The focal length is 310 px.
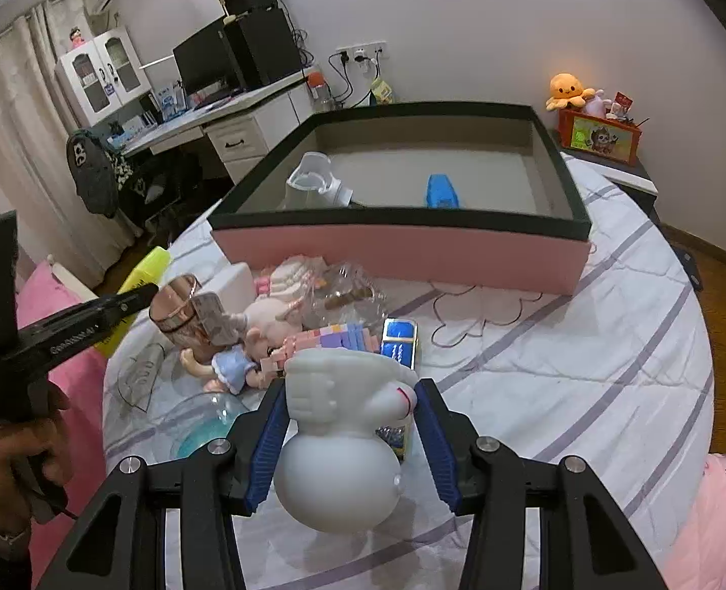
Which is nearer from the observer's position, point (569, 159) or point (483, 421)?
point (483, 421)

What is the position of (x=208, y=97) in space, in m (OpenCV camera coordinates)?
(-0.895, -1.182, 1.413)

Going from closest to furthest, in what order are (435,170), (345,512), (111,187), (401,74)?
1. (345,512)
2. (435,170)
3. (401,74)
4. (111,187)

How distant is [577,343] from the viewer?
15.5cm

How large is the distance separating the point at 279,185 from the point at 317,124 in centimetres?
12.4

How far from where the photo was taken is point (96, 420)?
0.621 ft

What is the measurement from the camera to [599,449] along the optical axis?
0.112m

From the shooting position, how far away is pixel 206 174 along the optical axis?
2.080 m

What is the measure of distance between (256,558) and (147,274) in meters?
0.212

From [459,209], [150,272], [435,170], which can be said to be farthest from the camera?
[435,170]

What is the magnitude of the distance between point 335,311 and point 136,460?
0.146 metres

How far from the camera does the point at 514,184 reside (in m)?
0.265

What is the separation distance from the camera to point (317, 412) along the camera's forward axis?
9.2 centimetres

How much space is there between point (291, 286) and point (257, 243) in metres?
0.060

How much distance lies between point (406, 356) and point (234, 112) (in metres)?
1.277

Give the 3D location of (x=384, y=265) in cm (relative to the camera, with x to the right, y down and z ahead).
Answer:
(1.4, -2.1, 21.4)

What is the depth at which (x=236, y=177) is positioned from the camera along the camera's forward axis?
1283 mm

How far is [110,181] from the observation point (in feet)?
3.974

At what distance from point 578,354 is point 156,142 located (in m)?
1.865

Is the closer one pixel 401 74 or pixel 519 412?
pixel 519 412

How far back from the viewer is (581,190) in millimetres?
242

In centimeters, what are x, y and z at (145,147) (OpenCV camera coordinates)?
(-122.7, -86.3, 131.5)

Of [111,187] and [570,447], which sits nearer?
[570,447]
